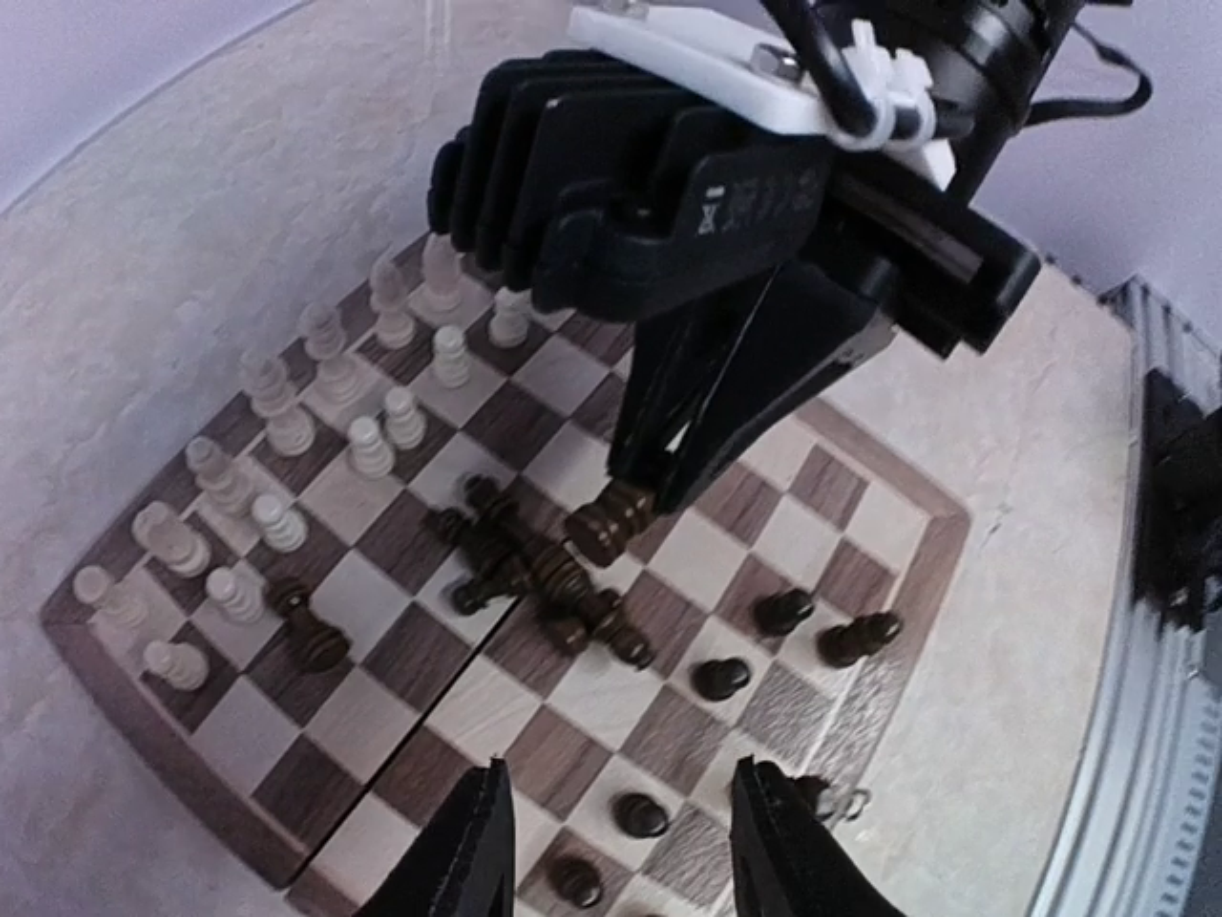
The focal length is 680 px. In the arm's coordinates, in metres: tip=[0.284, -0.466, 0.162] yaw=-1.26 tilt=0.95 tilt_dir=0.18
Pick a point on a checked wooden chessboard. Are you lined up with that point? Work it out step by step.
Checked wooden chessboard: at (316, 774)
Where the gripper would land if lowered vertically: (553, 790)
Offset right in the image ~ -0.080 m
Offset up in the image ~ 0.000 m
Image right, in the arm's axes = (cos(yaw), sin(yaw)) = (cos(-1.26), sin(-1.26)) = (0.306, -0.952)
Image up, in the arm's axes = (-sin(yaw), cos(yaw)) = (0.952, 0.306)
Move = offset right * image right + offset up * image up = -0.080 * (0.306, -0.952) + 0.000 * (0.952, 0.306) = (-0.024, 0.076) m
Target = tip + move = (0.284, -0.466) + (-0.024, 0.076) = (0.260, -0.390) m
Distance to move = sqrt((-0.024)**2 + 0.076**2) = 0.080 m
Lined up (within 0.02 m)? 0.080 >= 0.02, so no
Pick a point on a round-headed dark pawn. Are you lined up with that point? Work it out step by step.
Round-headed dark pawn: at (638, 812)
Where the gripper would land if lowered vertically: (553, 790)
Offset right in the image ~ 0.026 m
Offset up in the image ~ -0.007 m
Image right, in the arm's axes = (cos(yaw), sin(yaw)) = (cos(-1.26), sin(-1.26)) = (0.306, -0.952)
Image up, in the arm's axes = (-sin(yaw), cos(yaw)) = (0.952, 0.306)
Move = offset right * image right + offset up * image up = 0.026 * (0.306, -0.952) + (-0.007) * (0.952, 0.306) = (0.001, -0.027) m
Target = tip + move = (0.284, -0.466) + (0.001, -0.027) = (0.285, -0.493) m
Distance to move = sqrt(0.001**2 + (-0.027)**2) = 0.027 m
Lined up (within 0.02 m)? 0.027 >= 0.02, so no
